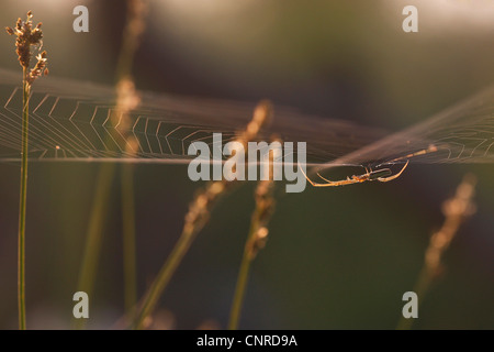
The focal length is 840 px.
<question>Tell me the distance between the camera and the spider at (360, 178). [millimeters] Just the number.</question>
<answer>310</answer>
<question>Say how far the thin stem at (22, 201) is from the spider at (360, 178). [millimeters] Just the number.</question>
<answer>123</answer>
